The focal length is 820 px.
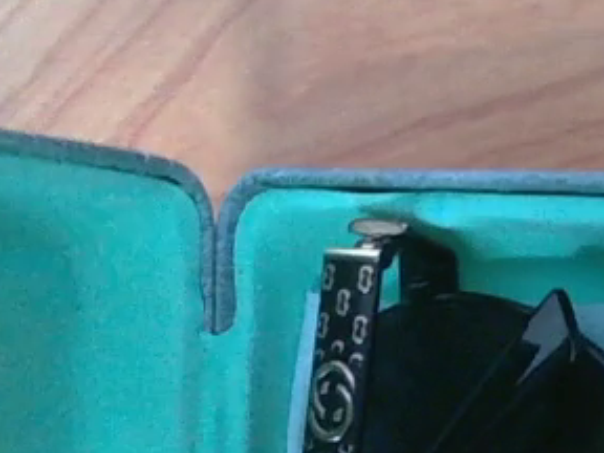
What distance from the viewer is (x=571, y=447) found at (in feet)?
0.27

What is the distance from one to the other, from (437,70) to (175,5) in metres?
0.05

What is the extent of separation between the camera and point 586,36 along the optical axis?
0.09 meters

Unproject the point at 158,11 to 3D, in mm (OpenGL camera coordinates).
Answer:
(-22, 34, -141)

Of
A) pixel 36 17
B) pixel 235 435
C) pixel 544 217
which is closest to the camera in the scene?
pixel 544 217

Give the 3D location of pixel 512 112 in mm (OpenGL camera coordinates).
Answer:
(25, 14, -97)

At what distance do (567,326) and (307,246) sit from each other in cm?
3.5

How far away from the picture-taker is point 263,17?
0.410ft

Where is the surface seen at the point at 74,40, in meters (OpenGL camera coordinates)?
(-0.039, 0.032, -0.156)

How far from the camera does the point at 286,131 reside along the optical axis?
0.399ft

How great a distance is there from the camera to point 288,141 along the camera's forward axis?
0.398ft

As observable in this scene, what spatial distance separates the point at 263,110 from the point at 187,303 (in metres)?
0.04

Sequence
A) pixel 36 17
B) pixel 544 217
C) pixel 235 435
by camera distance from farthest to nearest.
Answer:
1. pixel 36 17
2. pixel 235 435
3. pixel 544 217

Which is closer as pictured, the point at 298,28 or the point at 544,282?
the point at 544,282

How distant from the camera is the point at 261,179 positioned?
0.356 ft

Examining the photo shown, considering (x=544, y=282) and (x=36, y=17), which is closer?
(x=544, y=282)

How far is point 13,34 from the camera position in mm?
170

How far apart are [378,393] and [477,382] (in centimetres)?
1.2

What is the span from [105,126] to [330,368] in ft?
0.25

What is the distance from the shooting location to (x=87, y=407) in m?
0.10

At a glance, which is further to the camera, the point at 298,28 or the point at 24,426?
the point at 298,28

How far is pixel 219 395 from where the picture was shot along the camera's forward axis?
4.13 inches
